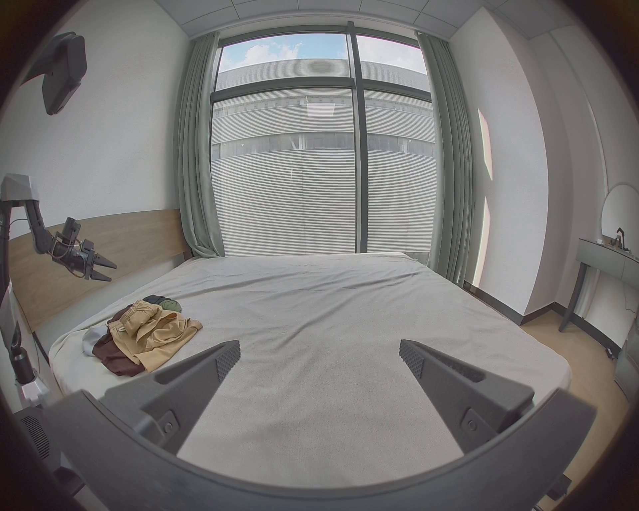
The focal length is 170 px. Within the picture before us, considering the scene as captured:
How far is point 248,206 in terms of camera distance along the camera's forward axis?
4.914 feet

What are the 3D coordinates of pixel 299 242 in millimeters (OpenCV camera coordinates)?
(-191, -128, 1595)

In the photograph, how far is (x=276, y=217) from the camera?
5.030ft

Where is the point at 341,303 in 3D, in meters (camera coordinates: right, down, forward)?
(0.093, 0.199, 0.699)

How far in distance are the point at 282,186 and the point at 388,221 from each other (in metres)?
1.00

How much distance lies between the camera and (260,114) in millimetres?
1290

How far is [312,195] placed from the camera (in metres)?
1.51

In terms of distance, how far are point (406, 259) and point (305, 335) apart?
1.08 metres

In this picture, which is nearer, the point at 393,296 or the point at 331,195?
the point at 393,296

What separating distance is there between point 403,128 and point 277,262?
5.379 feet

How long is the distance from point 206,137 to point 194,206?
0.62 m

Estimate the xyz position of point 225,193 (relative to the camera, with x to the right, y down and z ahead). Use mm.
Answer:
(-894, -587, 1457)

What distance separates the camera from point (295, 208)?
1.52m

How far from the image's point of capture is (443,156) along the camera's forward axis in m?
1.21

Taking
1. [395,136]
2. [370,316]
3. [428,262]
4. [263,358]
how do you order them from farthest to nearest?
1. [428,262]
2. [395,136]
3. [370,316]
4. [263,358]

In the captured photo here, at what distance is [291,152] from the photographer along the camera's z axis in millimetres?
1400

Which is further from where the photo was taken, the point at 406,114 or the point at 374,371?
the point at 406,114

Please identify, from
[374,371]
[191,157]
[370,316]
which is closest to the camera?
[374,371]

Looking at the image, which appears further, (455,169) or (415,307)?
(455,169)

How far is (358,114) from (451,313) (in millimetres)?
1600

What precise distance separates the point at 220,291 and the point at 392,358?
2.695ft

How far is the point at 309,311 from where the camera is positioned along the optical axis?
0.66 meters

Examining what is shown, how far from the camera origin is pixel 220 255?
1507 mm
